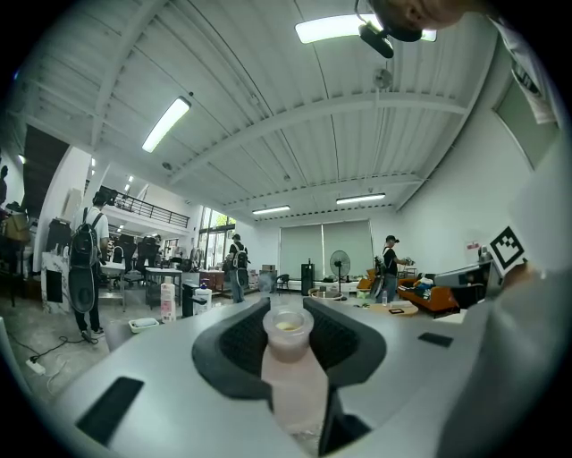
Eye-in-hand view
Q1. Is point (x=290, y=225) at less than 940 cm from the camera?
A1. yes

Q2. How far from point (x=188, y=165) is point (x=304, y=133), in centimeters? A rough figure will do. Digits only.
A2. 239

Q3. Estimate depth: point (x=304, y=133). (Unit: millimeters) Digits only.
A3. 1878

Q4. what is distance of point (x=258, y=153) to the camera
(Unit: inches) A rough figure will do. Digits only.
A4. 91

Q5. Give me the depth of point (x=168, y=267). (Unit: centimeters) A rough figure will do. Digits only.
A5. 365

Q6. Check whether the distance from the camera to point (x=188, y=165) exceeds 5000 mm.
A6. no

